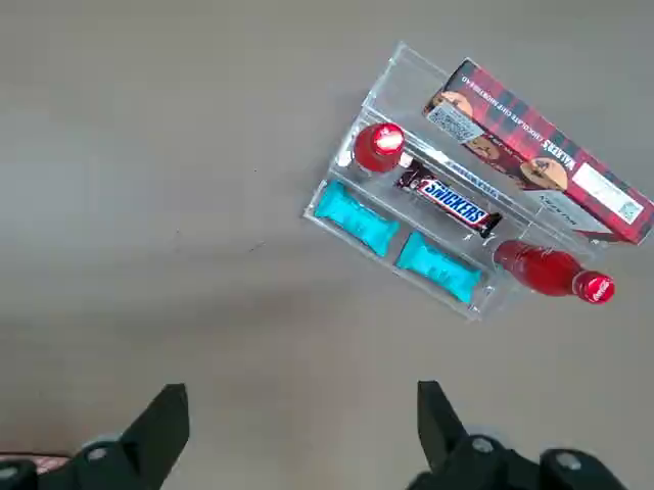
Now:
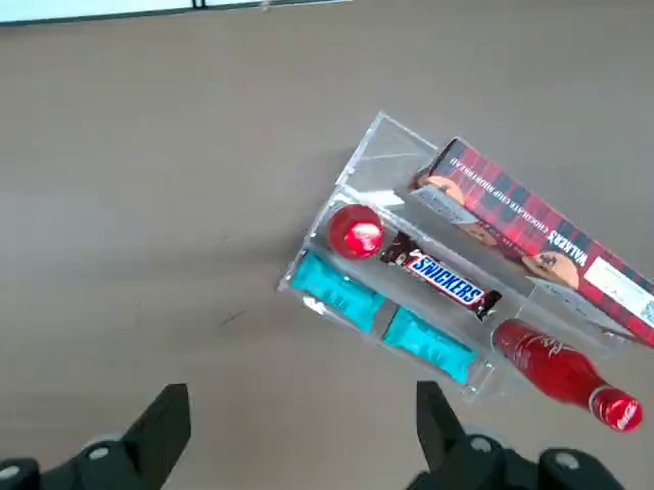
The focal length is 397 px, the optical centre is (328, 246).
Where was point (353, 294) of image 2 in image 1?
[370, 220]
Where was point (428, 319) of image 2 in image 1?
[437, 242]
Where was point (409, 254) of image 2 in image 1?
[421, 180]
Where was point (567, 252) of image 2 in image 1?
[558, 158]
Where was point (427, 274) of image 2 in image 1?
[437, 196]
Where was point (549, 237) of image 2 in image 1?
[543, 145]
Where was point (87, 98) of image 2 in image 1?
[128, 41]
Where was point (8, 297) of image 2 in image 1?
[62, 224]
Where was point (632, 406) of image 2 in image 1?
[605, 282]
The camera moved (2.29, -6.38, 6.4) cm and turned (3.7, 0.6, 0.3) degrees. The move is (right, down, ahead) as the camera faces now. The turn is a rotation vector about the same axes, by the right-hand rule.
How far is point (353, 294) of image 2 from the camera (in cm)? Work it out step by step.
Same point in image 1: (370, 220)
Lens distortion: small
With the camera's turn undone = (370, 220) rotated by (-3.7, -0.6, -0.3) degrees = (366, 245)
Parallax in y = 245 - 294 = -49 px
Pixels from centre = 245 - 246 = -1 px
Depth = (focal length * move down - pixels from centre * move ahead) / parallax = (397 * (-6.38) - (-1) * 6.4) / (-49) = (-2532.86 - (-6.4)) / (-49) = -2526.46 / (-49) = 51.6 cm
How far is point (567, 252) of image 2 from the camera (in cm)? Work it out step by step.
Same point in image 1: (558, 158)
Lens distortion: small
With the camera's turn undone = (558, 158) rotated by (-3.7, -0.6, -0.3) degrees = (549, 184)
Parallax in y = 184 - 252 = -68 px
Pixels from centre = 184 - 246 = -62 px
Depth = (focal length * move down - pixels from centre * move ahead) / parallax = (397 * (-6.38) - (-62) * 6.4) / (-68) = (-2532.86 - (-396.8)) / (-68) = -2136.06 / (-68) = 31.4 cm
